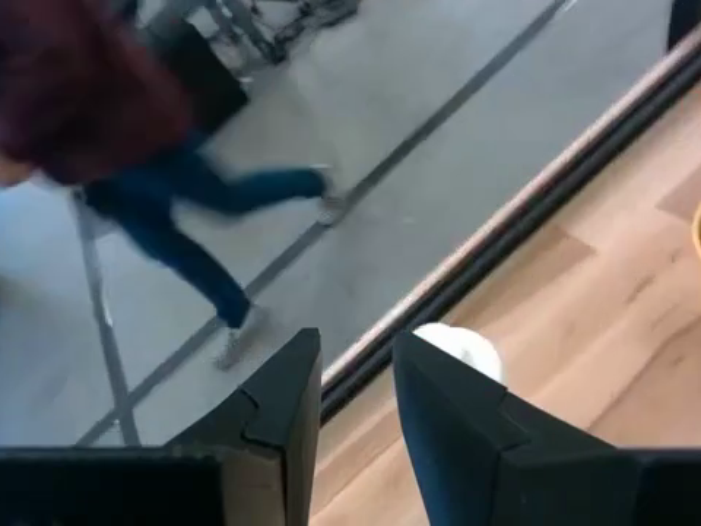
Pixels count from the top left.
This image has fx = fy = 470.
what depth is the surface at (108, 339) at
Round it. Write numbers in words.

Six feet

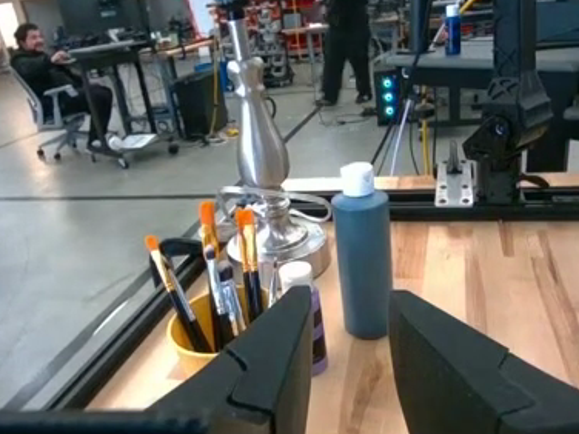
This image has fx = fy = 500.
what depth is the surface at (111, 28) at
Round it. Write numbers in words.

Fourteen feet

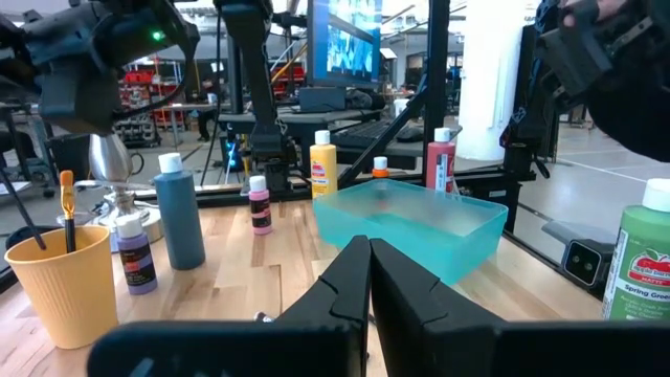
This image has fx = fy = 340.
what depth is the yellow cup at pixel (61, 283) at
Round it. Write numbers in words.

One foot

